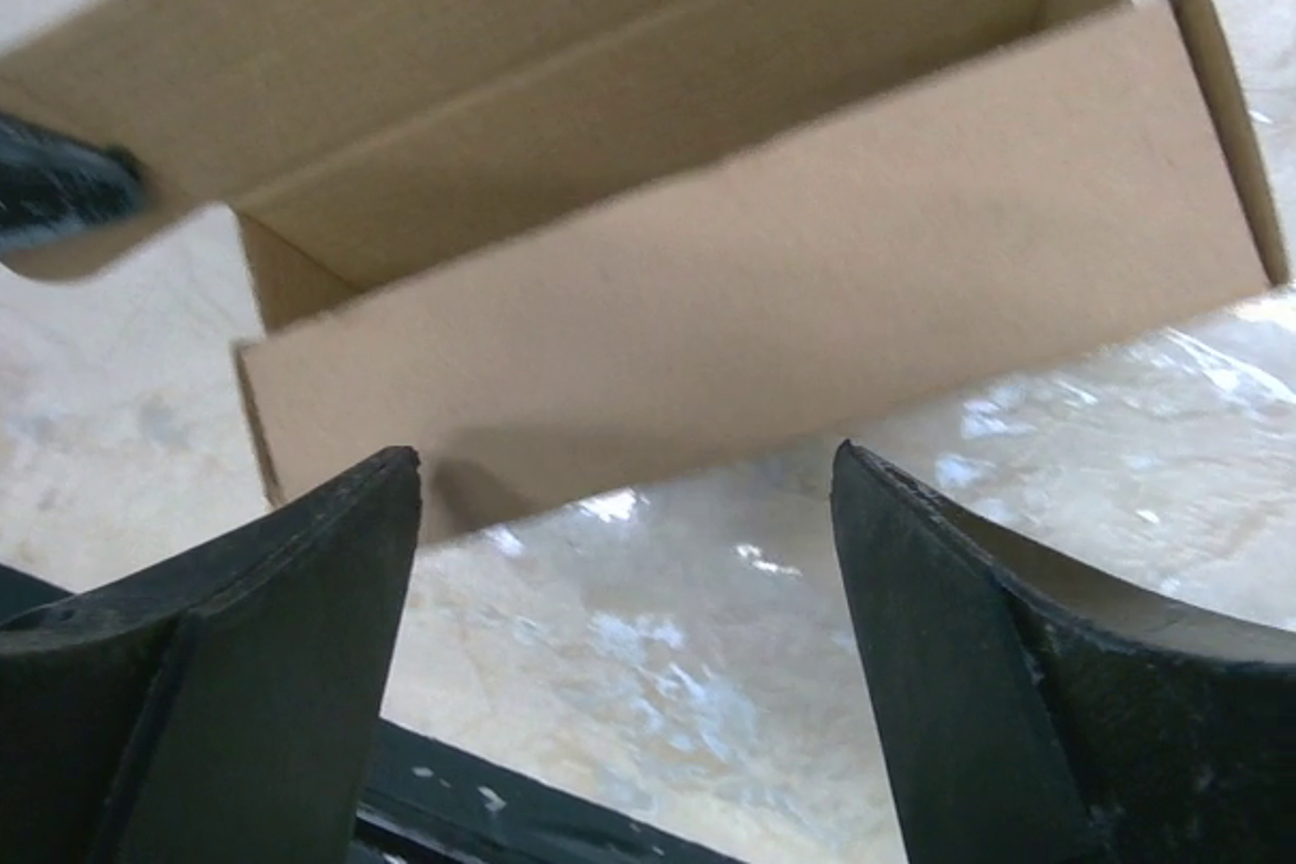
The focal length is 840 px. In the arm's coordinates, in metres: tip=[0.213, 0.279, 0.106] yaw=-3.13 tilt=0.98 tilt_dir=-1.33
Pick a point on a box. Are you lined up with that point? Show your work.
Box: pixel (690, 197)
Going straight down, the gripper lands at: (621, 465)
Offset right in the picture ≈ 0.014 m
Offset up in the picture ≈ 0.046 m
Picture right, in the arm's axes = (cos(yaw), sin(yaw)) = (cos(-3.13), sin(-3.13)) = (-1.000, -0.012)
Picture up, in the arm's axes = (-sin(yaw), cos(yaw)) = (0.012, -1.000)
Move = offset right × picture right + offset up × picture up = 0.014 × (-1.000, -0.012) + 0.046 × (0.012, -1.000) = (-0.013, -0.046) m
Goal = tip + move = (0.213, 0.279) + (-0.013, -0.046) = (0.200, 0.233) m
Distance to move = √((-0.013)² + (-0.046)²) = 0.048 m
Lined up (within 0.02 m)? 0.048 ≥ 0.02, so no
